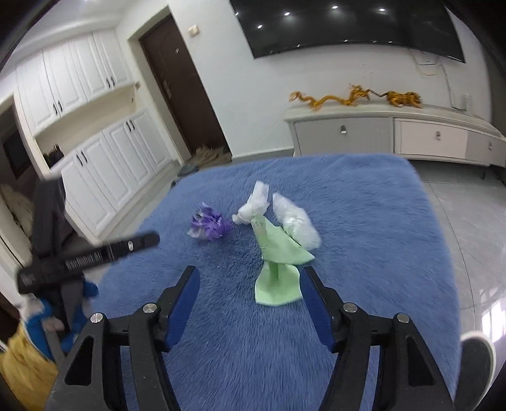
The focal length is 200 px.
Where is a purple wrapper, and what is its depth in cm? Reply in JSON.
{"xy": [208, 226], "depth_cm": 28.0}
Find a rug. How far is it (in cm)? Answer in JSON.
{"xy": [364, 221], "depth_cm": 22.6}
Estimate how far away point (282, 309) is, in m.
0.182
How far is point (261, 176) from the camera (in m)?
0.396
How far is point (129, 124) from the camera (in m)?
1.711
